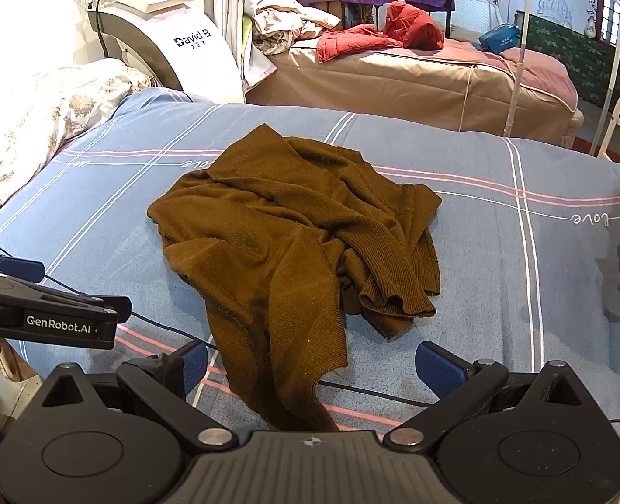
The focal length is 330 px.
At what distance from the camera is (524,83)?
0.80m

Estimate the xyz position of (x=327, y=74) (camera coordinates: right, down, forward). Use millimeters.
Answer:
(57, -627, 1029)

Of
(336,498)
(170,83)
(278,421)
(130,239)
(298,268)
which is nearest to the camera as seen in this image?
(336,498)

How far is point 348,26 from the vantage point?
5.475 feet

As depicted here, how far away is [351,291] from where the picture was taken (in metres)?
0.28

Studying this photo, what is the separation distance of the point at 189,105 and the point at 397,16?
0.89 m

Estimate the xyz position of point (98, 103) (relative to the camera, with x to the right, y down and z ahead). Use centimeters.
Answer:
(-51.7, -36.9, 61.4)

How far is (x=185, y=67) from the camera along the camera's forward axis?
79.8 centimetres

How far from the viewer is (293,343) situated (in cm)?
19.4

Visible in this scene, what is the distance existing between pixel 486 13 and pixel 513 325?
9.230 feet

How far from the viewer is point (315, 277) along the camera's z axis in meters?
0.25

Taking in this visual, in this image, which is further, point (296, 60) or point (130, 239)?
point (296, 60)

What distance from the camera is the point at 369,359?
24.4 cm

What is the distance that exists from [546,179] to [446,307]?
0.982 ft

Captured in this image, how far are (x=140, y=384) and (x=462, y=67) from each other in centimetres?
115.6

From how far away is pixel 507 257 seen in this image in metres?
0.30

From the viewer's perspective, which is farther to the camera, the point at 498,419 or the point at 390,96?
the point at 390,96
